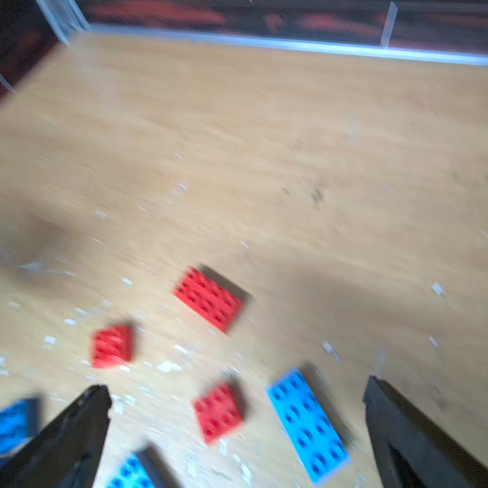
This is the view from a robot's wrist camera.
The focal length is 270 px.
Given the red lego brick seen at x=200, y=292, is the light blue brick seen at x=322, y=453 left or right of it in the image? Right.
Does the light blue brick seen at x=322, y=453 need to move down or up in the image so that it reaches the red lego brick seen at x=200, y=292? Up.
